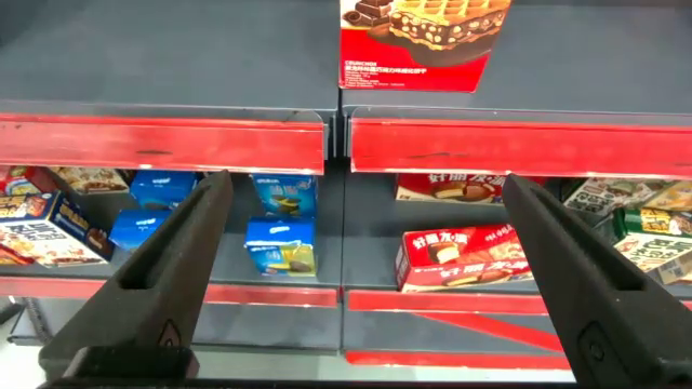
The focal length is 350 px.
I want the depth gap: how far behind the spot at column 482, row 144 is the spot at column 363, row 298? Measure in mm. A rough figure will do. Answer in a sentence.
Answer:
Relative to the spot at column 482, row 144, the spot at column 363, row 298 is further back by 327 mm.
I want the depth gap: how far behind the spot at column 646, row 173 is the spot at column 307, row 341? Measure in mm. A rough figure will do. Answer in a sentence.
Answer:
Relative to the spot at column 646, row 173, the spot at column 307, row 341 is further back by 591 mm.
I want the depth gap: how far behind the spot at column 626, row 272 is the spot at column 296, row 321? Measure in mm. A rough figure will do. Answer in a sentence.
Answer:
Relative to the spot at column 626, row 272, the spot at column 296, row 321 is further back by 753 mm.
